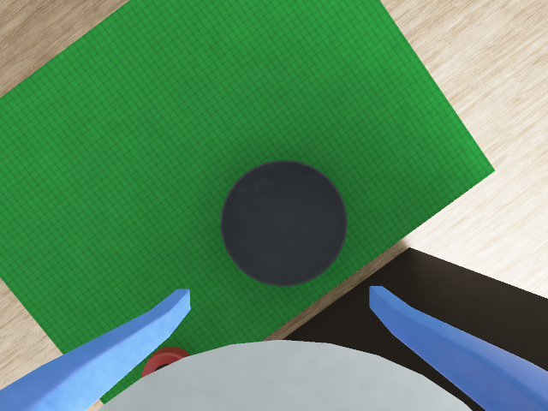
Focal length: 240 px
Check which of the surface at (366, 273) and the surface at (80, 45) is farther from the camera.
Answer:
surface at (366, 273)
What's the z-distance of the bowl at (283, 223) from the camera (inches)? Leave out the unit.
Answer:
16.6
How far is the surface at (140, 168) from where the picture was taken (inches)? Leave out the unit.
Answer:
16.4
is the surface at (322, 315) nearer to camera compared to the surface at (166, 73)
Write 1 for yes and 0 for no.
Answer:
0
How far is the surface at (490, 145) from where the picture was taken (inches)? Leave out the unit.
Answer:
41.2
